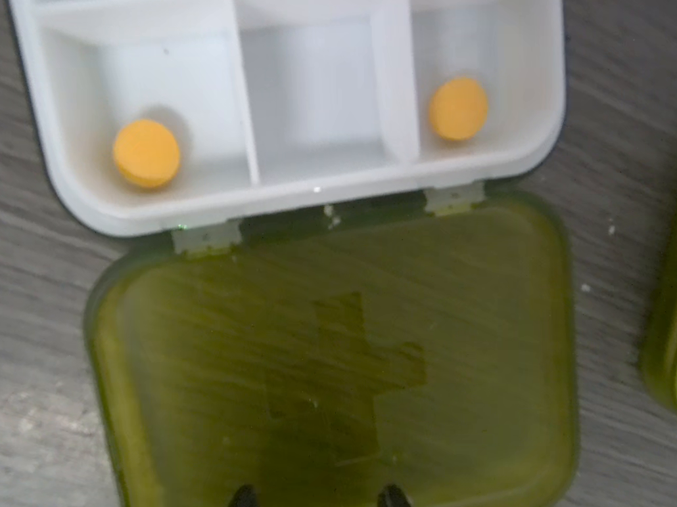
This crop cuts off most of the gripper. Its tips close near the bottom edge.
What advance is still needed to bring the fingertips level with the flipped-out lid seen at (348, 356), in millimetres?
16
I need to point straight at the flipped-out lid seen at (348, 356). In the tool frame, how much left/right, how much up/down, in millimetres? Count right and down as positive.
3, -24
